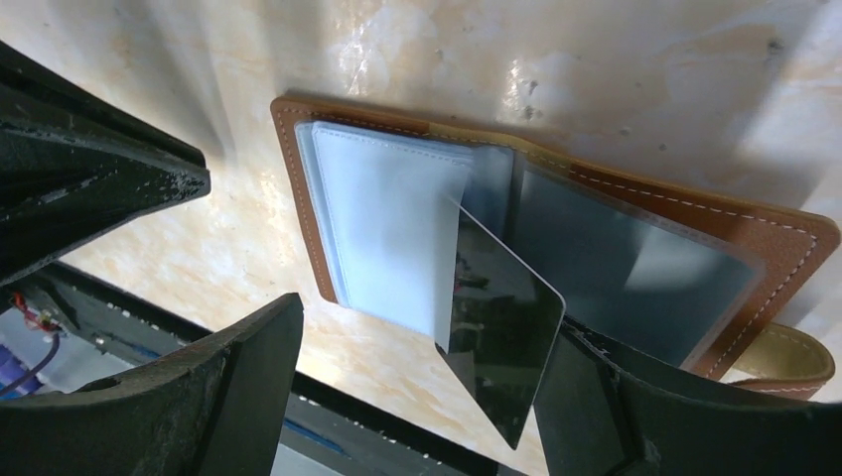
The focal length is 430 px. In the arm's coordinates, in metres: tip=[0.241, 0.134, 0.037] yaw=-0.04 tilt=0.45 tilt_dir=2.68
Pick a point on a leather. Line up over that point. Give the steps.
Leather: at (790, 237)
Where the gripper would land: (425, 273)
Error right in the image ≈ 0.094 m
Error up in the image ≈ 0.046 m
Image right, in the arm's axes = (cos(yaw), sin(yaw)) = (cos(-0.04), sin(-0.04)) = (0.999, -0.040)
Image up, in the arm's axes = (-sin(yaw), cos(yaw)) = (0.040, 0.999)
Move = error right × image right + error up × image up = 0.094 × (0.999, -0.040) + 0.046 × (0.040, 0.999) = (0.096, 0.042) m
Target = tip + move = (0.241, 0.134) + (0.096, 0.042) = (0.337, 0.176) m
Distance to move = √(0.096² + 0.042²) = 0.105 m
Lined up to begin with (within 0.02 m)? 0.105 ≥ 0.02, so no
